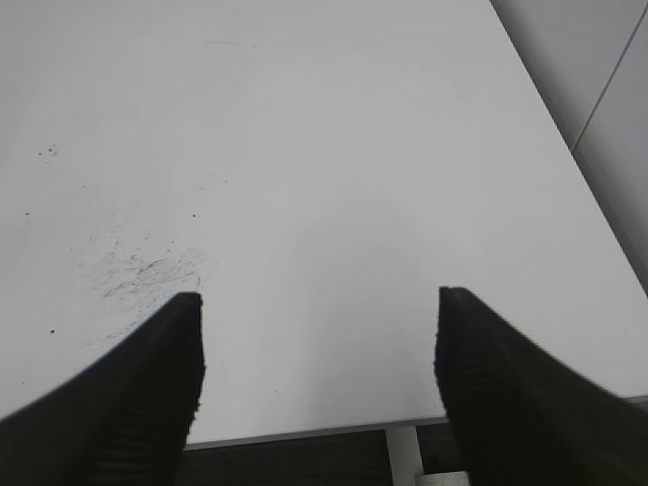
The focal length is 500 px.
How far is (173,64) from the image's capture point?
0.55m

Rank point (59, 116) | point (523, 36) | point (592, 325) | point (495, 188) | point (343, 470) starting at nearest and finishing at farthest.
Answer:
point (592, 325) → point (495, 188) → point (59, 116) → point (523, 36) → point (343, 470)

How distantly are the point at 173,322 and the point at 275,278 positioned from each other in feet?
0.95

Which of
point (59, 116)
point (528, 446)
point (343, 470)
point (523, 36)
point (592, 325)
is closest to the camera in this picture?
point (528, 446)

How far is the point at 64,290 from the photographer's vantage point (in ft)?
1.27

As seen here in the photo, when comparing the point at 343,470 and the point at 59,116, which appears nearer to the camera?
the point at 59,116

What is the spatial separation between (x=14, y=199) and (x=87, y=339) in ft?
0.55

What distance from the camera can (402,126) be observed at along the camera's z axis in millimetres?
482

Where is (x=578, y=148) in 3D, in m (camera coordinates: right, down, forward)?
(0.242, -0.073, 0.481)

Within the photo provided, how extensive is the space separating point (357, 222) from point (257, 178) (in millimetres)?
102

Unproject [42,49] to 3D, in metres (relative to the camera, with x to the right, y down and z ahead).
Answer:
(-0.324, -0.200, 0.570)

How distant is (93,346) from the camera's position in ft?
1.18

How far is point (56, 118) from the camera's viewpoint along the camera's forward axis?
1.646 feet

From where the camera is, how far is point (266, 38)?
0.57 m

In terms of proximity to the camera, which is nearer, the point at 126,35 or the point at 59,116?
the point at 59,116

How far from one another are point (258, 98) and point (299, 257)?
0.20 metres

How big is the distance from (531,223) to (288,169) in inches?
8.41

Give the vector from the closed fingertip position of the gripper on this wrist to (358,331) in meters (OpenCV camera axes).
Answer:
(0.025, 0.052, 0.239)

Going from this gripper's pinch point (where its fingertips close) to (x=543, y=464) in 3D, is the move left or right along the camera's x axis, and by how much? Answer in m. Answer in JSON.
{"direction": "right", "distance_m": 0.031}

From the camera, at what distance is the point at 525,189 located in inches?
16.97

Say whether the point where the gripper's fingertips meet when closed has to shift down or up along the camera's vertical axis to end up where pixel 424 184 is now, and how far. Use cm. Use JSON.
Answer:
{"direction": "up", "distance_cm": 6.0}

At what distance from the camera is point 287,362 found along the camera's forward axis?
348 mm

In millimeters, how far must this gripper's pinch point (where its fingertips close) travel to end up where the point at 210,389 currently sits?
247

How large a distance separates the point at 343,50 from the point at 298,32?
63 millimetres

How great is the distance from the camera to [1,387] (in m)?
0.34

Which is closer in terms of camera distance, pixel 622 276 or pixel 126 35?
pixel 622 276

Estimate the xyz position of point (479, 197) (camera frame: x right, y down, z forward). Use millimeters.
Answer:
(131, -23, 427)
